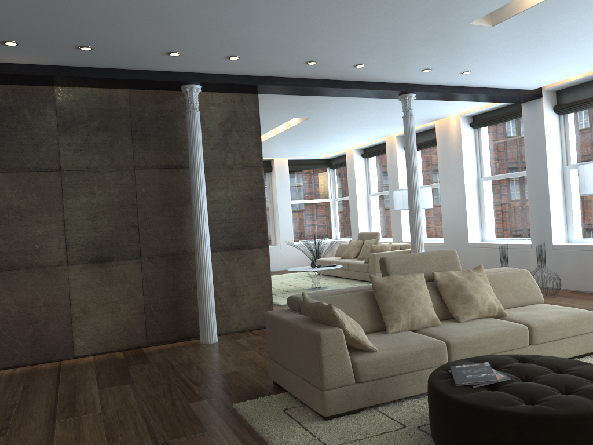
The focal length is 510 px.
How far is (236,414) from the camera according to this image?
3.53 meters

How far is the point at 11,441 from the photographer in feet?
10.9

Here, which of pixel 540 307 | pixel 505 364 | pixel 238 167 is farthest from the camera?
pixel 238 167

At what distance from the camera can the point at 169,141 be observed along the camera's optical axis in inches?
233

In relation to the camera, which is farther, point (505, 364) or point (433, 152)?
point (433, 152)

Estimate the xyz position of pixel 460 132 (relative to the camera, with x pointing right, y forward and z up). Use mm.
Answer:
(2999, 9382, 1634)

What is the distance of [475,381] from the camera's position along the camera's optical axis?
8.97 feet

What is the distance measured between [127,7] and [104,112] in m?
2.00

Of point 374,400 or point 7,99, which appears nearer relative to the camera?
point 374,400

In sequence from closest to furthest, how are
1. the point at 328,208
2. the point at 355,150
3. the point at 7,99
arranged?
the point at 7,99, the point at 355,150, the point at 328,208

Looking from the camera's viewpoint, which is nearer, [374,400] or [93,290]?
[374,400]

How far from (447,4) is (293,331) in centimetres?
294

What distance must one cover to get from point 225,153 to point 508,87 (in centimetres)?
424

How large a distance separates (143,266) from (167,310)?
58 centimetres

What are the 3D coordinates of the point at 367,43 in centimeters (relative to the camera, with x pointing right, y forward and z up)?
(70, 508, 177)

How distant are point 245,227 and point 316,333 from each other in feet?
10.3

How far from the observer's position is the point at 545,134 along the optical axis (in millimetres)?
7735

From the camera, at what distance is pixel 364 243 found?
10927mm

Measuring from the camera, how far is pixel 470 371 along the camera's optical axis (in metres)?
2.89

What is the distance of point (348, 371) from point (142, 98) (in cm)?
402

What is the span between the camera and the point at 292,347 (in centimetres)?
363

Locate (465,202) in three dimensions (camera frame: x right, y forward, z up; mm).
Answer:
(3087, 9390, 365)

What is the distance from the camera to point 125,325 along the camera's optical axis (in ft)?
18.6
